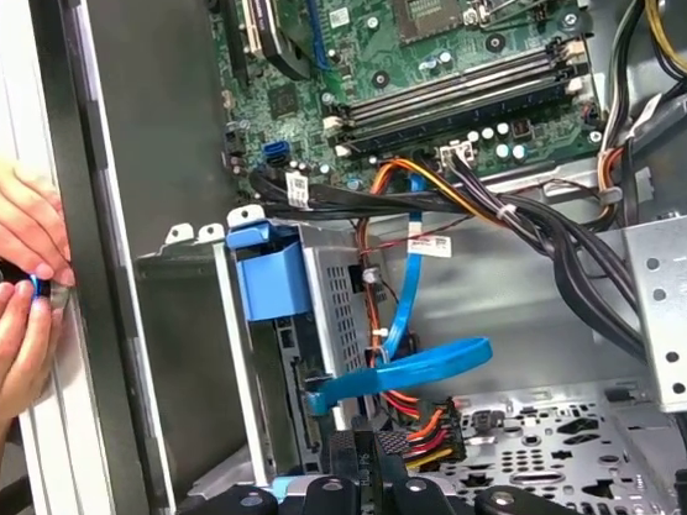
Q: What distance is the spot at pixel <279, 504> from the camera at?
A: approx. 11.1 cm
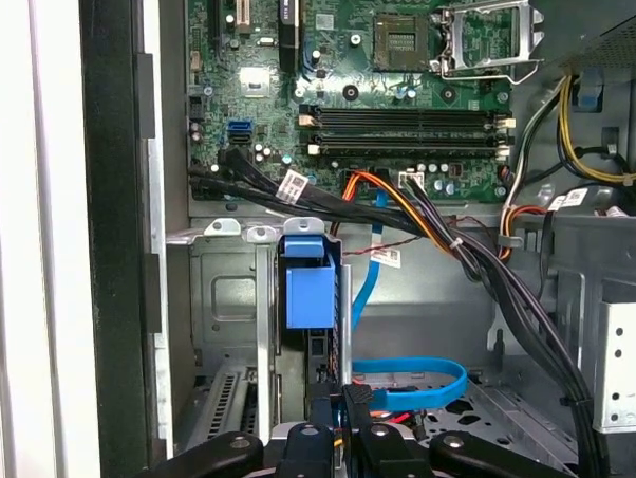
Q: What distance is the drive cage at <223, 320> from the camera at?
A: approx. 33.2 cm
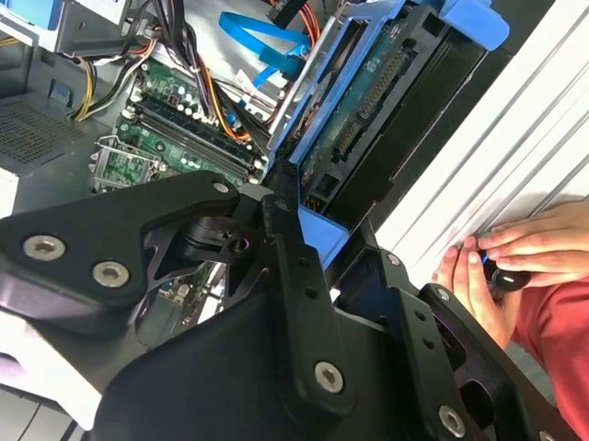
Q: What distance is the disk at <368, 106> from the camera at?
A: approx. 12.0 cm
